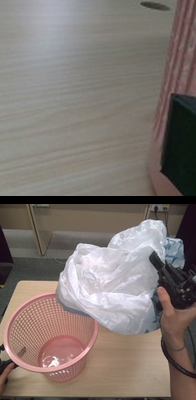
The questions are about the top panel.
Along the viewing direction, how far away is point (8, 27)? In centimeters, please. Approximately 39 cm.
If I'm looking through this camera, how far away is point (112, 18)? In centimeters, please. Approximately 51 cm.
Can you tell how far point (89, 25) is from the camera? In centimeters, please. Approximately 46 cm.
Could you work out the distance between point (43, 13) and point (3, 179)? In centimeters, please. Approximately 32 cm.
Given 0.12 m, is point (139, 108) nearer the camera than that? Nope.
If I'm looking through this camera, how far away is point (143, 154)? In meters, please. Approximately 0.25 m.
